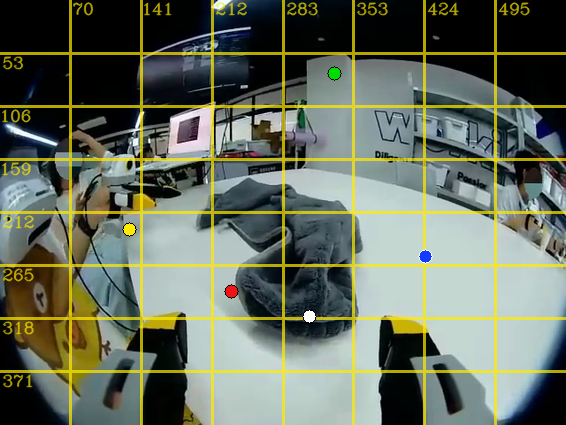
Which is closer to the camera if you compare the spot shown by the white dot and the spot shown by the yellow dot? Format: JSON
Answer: {"value": "spot shown by the white dot"}
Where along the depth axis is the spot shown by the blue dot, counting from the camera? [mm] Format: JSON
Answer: {"value_mm": 279}
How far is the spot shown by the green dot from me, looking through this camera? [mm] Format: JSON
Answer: {"value_mm": 2080}
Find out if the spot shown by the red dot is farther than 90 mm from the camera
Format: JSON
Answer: {"value": true}
